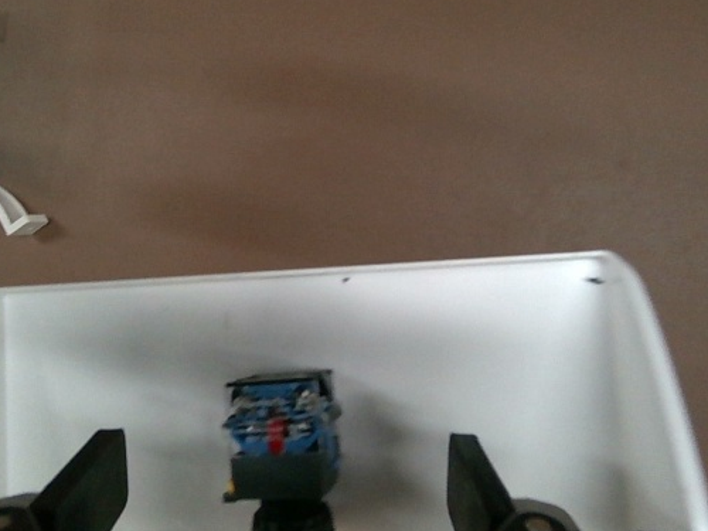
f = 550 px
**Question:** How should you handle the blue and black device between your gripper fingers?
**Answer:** Grip it gently by its sides

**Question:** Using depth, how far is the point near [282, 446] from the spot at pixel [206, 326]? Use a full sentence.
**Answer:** distance from the point near [282, 446] to the spot at pixel [206, 326] is roughly 57 millimeters

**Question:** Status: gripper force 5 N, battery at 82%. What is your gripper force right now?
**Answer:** My gripper force is 5 N.

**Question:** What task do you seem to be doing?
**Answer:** You seem to be picking up a small blue and black device from a white bin, or placing it there.

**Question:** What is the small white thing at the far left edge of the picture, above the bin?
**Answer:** Part of a white bracket-like object

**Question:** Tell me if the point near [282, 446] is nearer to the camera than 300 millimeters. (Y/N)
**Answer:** Y

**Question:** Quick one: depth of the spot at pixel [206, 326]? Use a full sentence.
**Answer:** The estimated depth of the spot at pixel [206, 326] from the camera is 209 millimeters.

